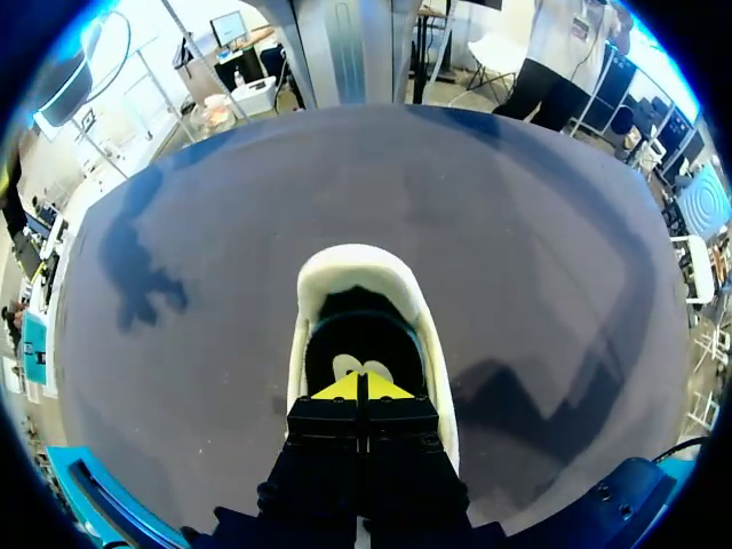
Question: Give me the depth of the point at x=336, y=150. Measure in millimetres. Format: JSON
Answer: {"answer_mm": 260}

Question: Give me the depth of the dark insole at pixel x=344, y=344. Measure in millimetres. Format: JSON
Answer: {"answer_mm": 104}

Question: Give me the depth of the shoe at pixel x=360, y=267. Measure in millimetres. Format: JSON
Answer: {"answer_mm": 80}

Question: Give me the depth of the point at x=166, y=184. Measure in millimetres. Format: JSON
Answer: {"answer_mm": 282}

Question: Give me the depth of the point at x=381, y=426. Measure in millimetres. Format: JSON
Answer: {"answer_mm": 69}

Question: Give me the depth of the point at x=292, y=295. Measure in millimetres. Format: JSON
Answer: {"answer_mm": 204}

